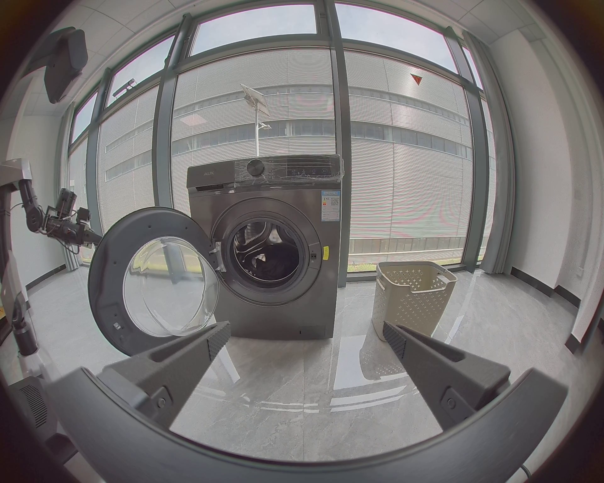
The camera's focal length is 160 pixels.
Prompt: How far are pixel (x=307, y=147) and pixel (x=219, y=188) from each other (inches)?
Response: About 32.5 in

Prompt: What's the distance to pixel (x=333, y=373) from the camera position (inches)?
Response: About 22.4 in

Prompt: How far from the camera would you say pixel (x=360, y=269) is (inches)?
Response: About 52.7 in

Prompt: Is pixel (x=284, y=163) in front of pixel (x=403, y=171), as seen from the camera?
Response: Yes

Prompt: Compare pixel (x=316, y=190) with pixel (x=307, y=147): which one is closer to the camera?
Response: Pixel (x=316, y=190)

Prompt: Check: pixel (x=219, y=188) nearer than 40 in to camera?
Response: Yes

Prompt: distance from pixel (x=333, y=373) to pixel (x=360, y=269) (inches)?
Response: About 35.7 in

